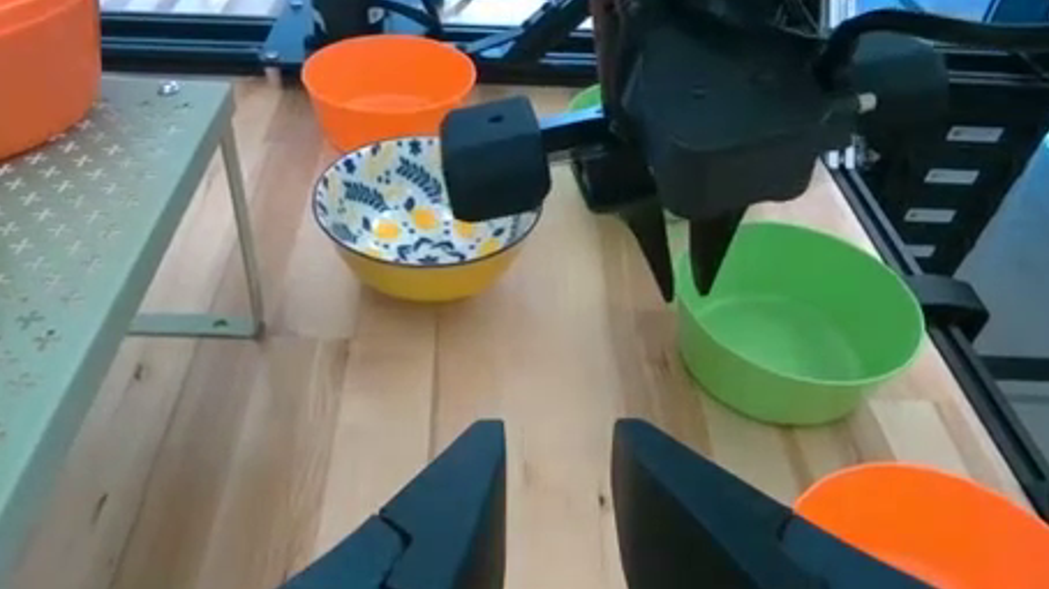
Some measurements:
Q1. how wide would u say the plain bright green round bowl near (805, 329) is
Give it in mm. Answer in JSON.
A1. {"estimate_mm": 116}

Q2. Who is nearer to the camera, the plain bright green round bowl near (805, 329) or the orange bowl near (909, 513)? Answer in JSON.
A2. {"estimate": "orange bowl"}

Q3. Quick check: how far is the plain bright green round bowl near (805, 329) from the orange bowl near (909, 513) in mm? Answer in JSON.
A3. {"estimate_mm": 138}

